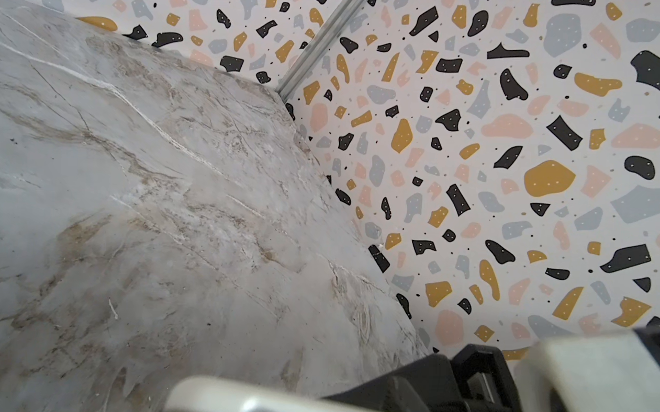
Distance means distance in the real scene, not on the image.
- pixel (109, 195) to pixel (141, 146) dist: 0.093 m
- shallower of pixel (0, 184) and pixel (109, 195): Pixel (0, 184)
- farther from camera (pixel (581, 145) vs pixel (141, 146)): Pixel (581, 145)
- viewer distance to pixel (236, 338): 0.367 m
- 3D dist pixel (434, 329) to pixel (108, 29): 0.760 m
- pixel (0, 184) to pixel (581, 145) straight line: 0.754 m
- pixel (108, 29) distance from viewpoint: 0.524 m
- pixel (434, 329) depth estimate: 0.708 m
